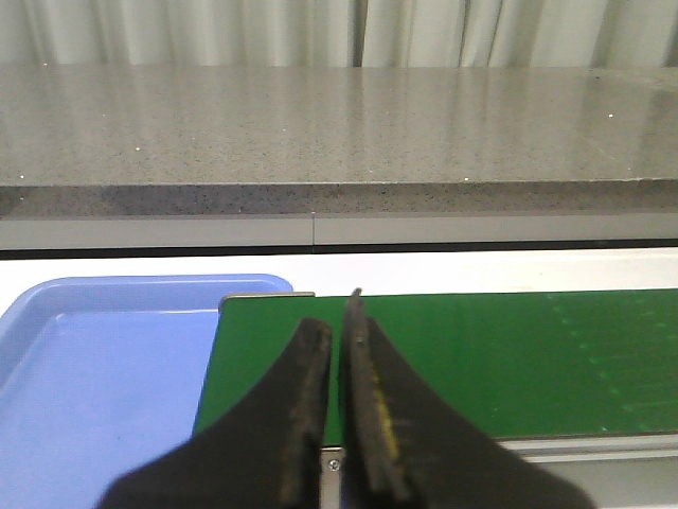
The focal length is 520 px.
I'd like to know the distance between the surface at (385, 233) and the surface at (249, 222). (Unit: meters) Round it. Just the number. 0.16
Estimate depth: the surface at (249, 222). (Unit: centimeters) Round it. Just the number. 62
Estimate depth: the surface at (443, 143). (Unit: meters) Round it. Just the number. 0.72
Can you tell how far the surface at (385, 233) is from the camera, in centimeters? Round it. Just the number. 63
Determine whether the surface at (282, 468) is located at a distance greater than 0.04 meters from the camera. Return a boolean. True
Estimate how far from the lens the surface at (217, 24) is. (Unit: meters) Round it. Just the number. 1.10
